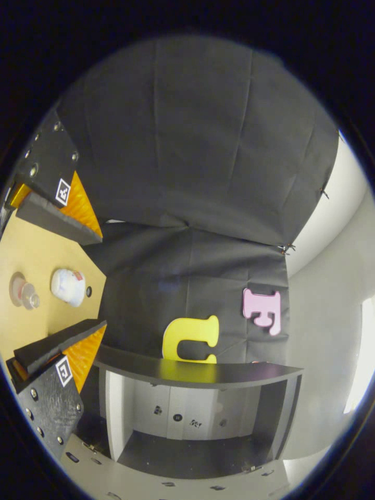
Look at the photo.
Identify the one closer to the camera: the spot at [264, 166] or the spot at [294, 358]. Going with the spot at [264, 166].
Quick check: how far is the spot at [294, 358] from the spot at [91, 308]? Straight line: 2.906 m.
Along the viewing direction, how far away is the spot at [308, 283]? The camera is 1.943 m from the spot at [308, 283].
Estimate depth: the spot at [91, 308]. Close to 0.716 m.
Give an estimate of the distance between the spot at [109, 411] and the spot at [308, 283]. About 2.964 m.
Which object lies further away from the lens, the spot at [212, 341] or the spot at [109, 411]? Probably the spot at [212, 341].
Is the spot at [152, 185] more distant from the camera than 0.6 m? Yes
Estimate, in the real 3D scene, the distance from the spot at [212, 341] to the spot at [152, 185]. approx 0.911 m
